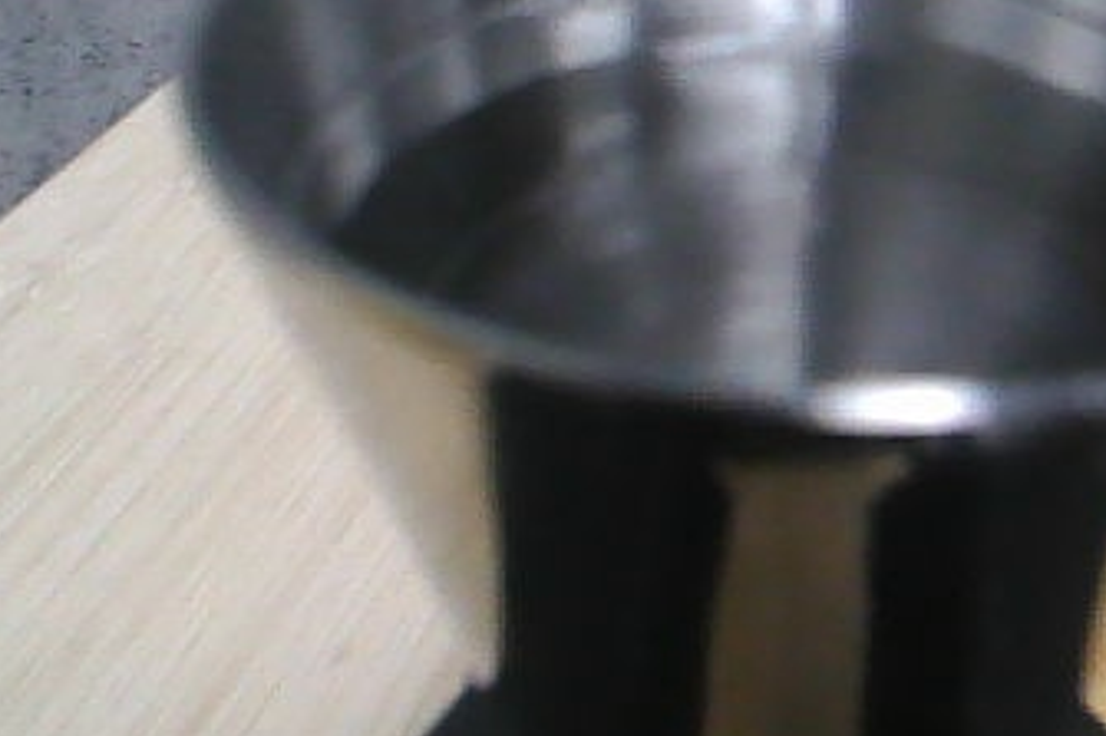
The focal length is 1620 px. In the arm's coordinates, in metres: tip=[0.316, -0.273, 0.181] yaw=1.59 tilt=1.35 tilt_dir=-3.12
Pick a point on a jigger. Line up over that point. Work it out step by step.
Jigger: pixel (777, 196)
Spot straight below the gripper: (762, 675)
Error right in the image ≈ 0.001 m
Error up in the image ≈ 0.003 m
Image right, in the arm's axes = (cos(yaw), sin(yaw)) = (cos(1.59), sin(1.59)) = (-0.019, 1.000)
Image up, in the arm's axes = (-sin(yaw), cos(yaw)) = (-1.000, -0.019)
Move = error right × image right + error up × image up = 0.001 × (-0.019, 1.000) + 0.003 × (-1.000, -0.019) = (-0.003, 0.001) m
Target = tip + move = (0.316, -0.273) + (-0.003, 0.001) = (0.313, -0.272) m
Length of the move = √((-0.003)² + 0.001²) = 0.003 m
Lined up before moving (within 0.02 m)? 0.003 < 0.02, so yes
